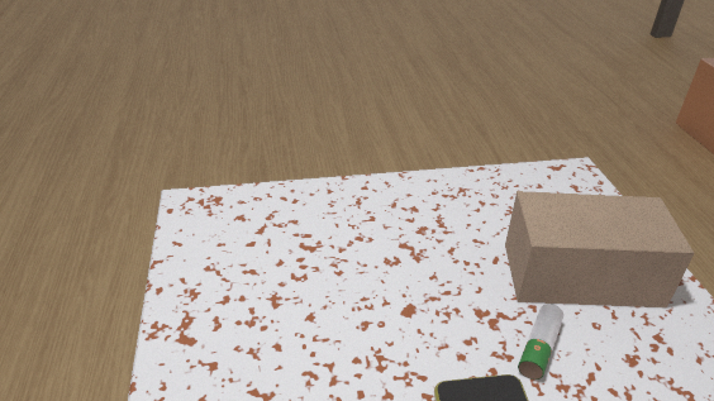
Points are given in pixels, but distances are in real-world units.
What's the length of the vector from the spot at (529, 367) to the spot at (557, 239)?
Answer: 11.2 centimetres
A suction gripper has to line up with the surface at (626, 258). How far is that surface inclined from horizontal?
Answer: 90 degrees
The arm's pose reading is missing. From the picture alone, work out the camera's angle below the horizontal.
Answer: 36 degrees
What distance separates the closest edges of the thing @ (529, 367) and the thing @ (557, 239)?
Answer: 1.7 centimetres
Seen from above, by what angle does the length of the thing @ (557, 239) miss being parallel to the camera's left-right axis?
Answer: 4 degrees
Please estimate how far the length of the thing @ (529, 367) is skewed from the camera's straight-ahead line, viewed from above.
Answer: 29 degrees
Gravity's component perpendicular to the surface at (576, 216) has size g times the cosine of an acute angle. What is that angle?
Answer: 0 degrees
